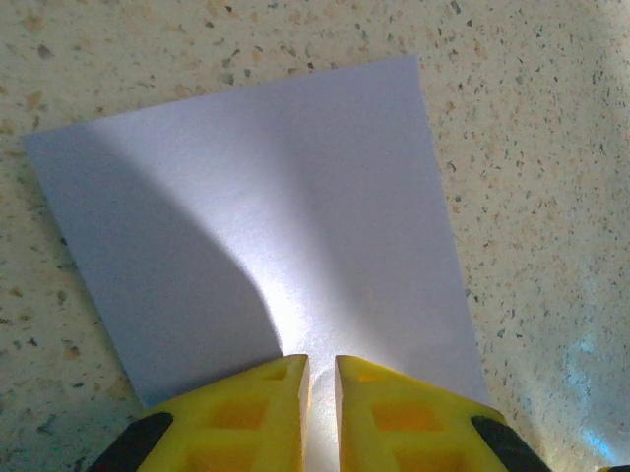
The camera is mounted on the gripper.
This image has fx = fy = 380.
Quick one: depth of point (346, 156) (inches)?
3.8 inches

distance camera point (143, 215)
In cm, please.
7.2 centimetres

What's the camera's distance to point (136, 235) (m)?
0.072 metres

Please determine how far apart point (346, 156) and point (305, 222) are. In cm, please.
2.0 centimetres

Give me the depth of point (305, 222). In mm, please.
90 millimetres

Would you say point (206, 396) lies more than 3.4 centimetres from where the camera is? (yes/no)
yes

